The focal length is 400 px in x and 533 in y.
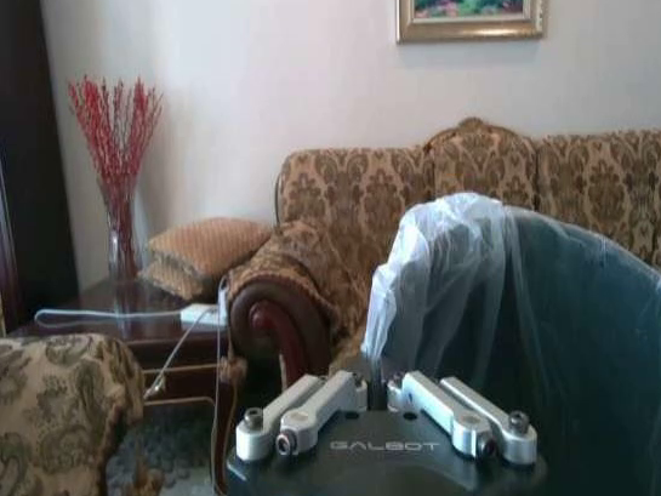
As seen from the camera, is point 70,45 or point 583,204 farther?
point 70,45

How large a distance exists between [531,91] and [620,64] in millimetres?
539

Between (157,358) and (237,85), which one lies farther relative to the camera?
(237,85)

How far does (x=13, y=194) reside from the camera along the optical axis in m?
1.84

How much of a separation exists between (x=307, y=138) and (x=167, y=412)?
1.25 meters

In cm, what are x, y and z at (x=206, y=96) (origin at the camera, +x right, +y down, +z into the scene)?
(-66.9, -62.0, 215.1)

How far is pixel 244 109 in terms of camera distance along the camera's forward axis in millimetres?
2162

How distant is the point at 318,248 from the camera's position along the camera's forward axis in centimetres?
149.6

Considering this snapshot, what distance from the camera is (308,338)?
4.439 ft

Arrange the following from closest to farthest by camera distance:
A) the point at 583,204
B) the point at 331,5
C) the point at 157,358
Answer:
1. the point at 157,358
2. the point at 583,204
3. the point at 331,5

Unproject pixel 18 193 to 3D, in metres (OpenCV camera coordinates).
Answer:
(-1.427, -0.190, 1.865)

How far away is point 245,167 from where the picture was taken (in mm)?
2199

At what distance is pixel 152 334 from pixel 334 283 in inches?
26.51

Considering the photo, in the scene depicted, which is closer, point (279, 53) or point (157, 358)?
point (157, 358)

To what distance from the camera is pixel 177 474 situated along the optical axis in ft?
5.50

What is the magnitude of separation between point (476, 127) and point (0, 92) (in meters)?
2.26

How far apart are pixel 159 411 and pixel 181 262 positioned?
0.47 metres

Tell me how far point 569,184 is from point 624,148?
33.1cm

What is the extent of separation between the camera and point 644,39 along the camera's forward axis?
2143mm

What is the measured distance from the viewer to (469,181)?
5.929 feet

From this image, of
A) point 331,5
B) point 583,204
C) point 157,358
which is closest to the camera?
point 157,358

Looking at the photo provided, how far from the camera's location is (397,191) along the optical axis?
191.9cm

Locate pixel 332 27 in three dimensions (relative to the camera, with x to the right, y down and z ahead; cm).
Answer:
(1.4, -90.6, 212.0)
